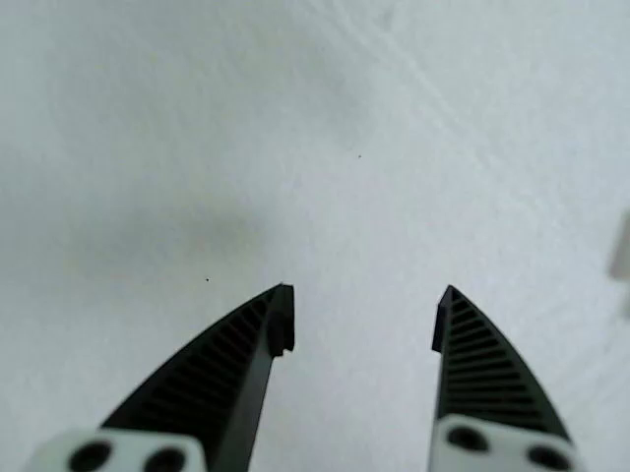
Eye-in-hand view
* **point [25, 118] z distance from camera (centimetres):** 18.3
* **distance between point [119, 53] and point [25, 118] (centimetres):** 4.9
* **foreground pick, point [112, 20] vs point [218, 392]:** point [218, 392]
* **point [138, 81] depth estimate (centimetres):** 17.8
